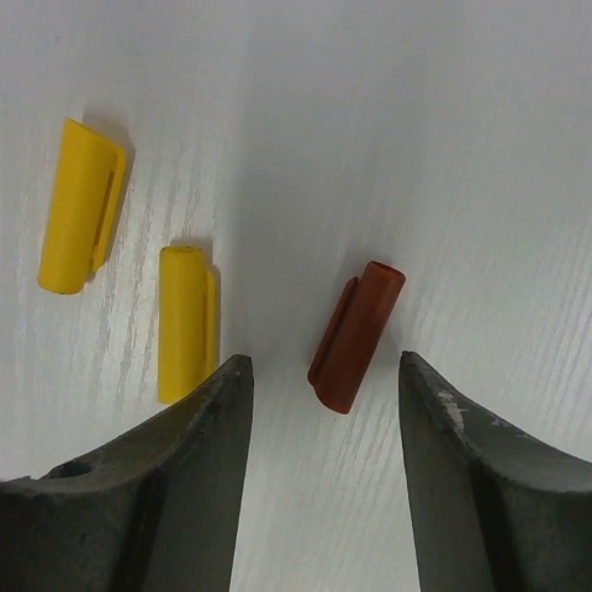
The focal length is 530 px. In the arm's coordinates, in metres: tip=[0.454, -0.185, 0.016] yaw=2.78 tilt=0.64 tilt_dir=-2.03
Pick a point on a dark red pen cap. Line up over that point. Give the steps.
Dark red pen cap: at (350, 339)
Going straight down, the gripper lands at: (324, 364)
Gap right in the picture: about 0.007 m
Gap up in the picture: about 0.008 m
Picture right, in the arm's axes = (cos(yaw), sin(yaw)) = (cos(2.78), sin(2.78)) = (-0.935, 0.354)
Picture up, in the arm's axes = (-sin(yaw), cos(yaw)) = (-0.354, -0.935)
Move = gap right * picture right + gap up * picture up = 0.007 * (-0.935, 0.354) + 0.008 * (-0.354, -0.935) = (-0.009, -0.005) m
New position = tip + move = (0.454, -0.185) + (-0.009, -0.005) = (0.445, -0.190) m
Length of the move = sqrt((-0.009)^2 + (-0.005)^2) = 0.010 m
Lined up already (within 0.02 m)? 0.010 < 0.02, so yes
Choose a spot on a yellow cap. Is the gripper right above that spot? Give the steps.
Yellow cap: at (93, 159)
Going straight down, the gripper lands at: (324, 364)
Gap right in the picture: about -0.054 m
Gap up in the picture: about 0.055 m
Picture right, in the arm's axes = (cos(yaw), sin(yaw)) = (cos(2.78), sin(2.78)) = (-0.935, 0.354)
Picture up, in the arm's axes = (-sin(yaw), cos(yaw)) = (-0.354, -0.935)
Move = gap right * picture right + gap up * picture up = -0.054 * (-0.935, 0.354) + 0.055 * (-0.354, -0.935) = (0.031, -0.071) m
New position = tip + move = (0.454, -0.185) + (0.031, -0.071) = (0.485, -0.256) m
Length of the move = sqrt(0.031^2 + (-0.071)^2) = 0.077 m
Lined up (within 0.02 m)? 0.077 >= 0.02, so no
